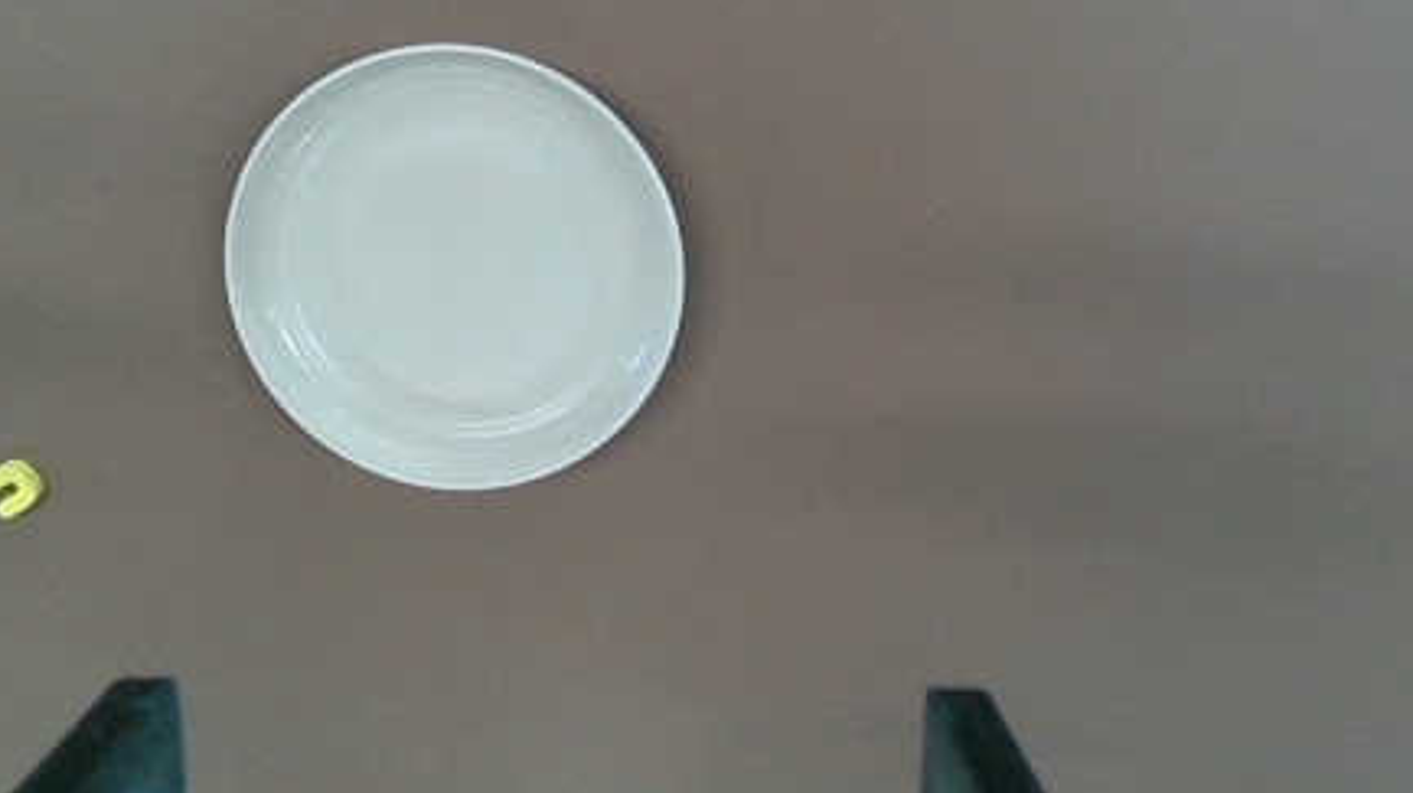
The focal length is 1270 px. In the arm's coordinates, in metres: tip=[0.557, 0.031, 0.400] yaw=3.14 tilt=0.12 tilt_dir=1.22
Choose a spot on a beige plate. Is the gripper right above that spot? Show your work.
Beige plate: pixel (455, 269)
Going straight down, the gripper lands at: (648, 195)
Error right in the image ≈ -0.087 m
Error up in the image ≈ -0.036 m
Image right, in the arm's axes = (cos(yaw), sin(yaw)) = (cos(3.14), sin(3.14)) = (-1.000, 0.002)
Image up, in the arm's axes = (-sin(yaw), cos(yaw)) = (-0.002, -1.000)
Move = error right * image right + error up * image up = -0.087 * (-1.000, 0.002) + (-0.036) * (-0.002, -1.000) = (0.087, 0.036) m
Goal = tip + move = (0.557, 0.031) + (0.087, 0.036) = (0.644, 0.067) m
Distance to move = sqrt(0.087^2 + 0.036^2) = 0.094 m
Lined up (within 0.02 m)? 0.094 >= 0.02, so no
